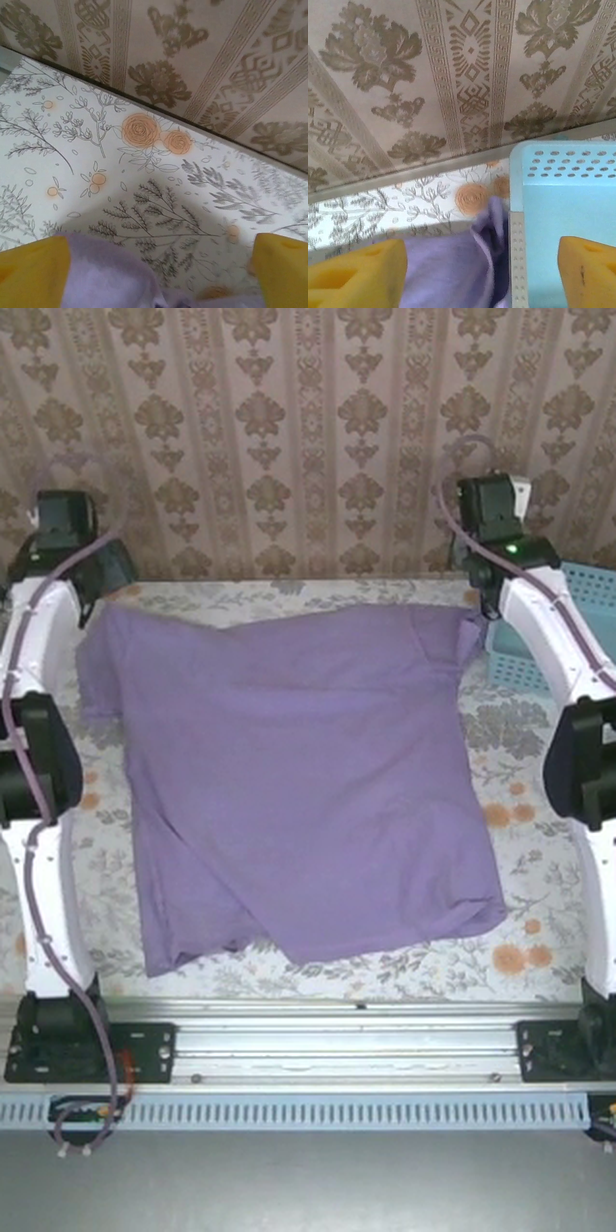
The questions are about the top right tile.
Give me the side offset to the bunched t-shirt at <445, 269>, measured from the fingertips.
left by 0.034 m
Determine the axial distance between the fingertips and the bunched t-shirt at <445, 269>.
0.109 m
